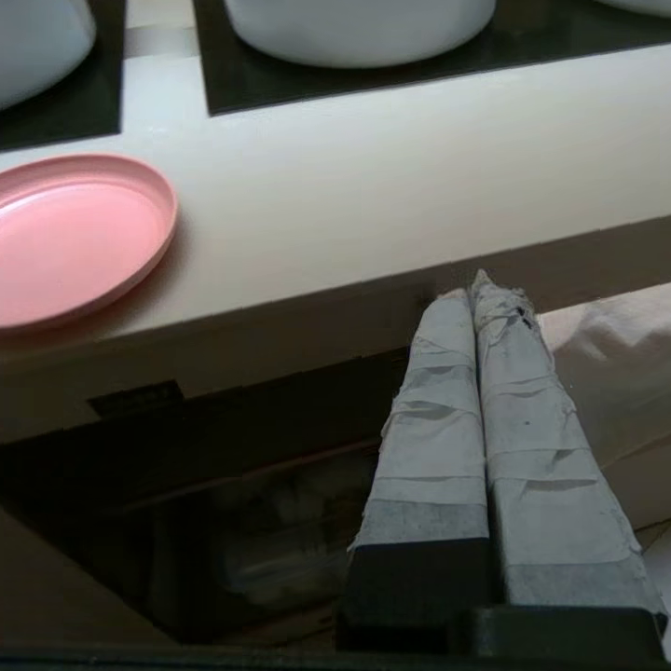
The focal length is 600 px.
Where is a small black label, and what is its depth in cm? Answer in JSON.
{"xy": [157, 394], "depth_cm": 47.1}
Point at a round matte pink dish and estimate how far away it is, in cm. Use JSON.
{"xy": [46, 239], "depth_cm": 45.9}
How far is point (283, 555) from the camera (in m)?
0.923
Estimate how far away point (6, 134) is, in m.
0.549
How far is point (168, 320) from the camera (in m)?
0.410
